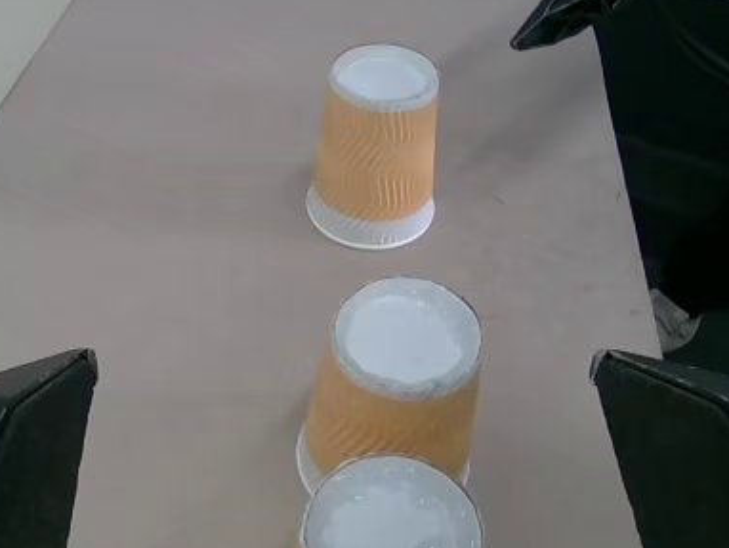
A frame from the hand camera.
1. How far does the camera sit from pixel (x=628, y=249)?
418 millimetres
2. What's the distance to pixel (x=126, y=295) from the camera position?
365 millimetres
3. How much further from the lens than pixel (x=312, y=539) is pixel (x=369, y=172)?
177 millimetres
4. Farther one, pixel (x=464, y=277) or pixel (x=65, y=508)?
pixel (x=464, y=277)
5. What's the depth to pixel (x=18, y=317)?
350 millimetres
